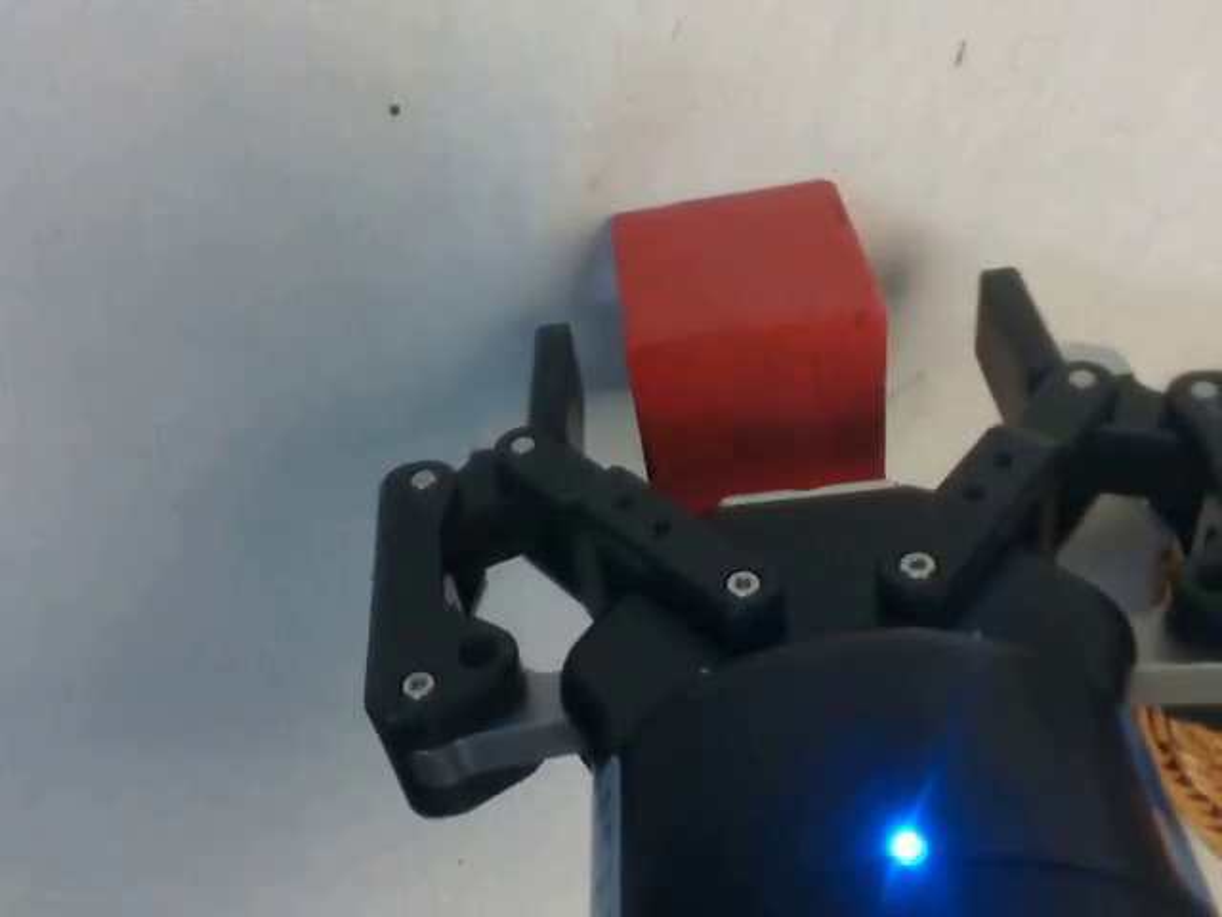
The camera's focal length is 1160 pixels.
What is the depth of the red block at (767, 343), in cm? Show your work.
Actual size ~ 4.8 cm
Edge pixels: (628, 367), (884, 324)
Size in the image = sqrt((884 - 628)**2 + (367 - 324)**2) = 260 px
Depth = focal length * actual size / size in the image = 1160 * 4.8 / 260 = 21.4 cm
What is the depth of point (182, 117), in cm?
23.6
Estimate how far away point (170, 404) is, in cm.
28.3
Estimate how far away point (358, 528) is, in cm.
31.3
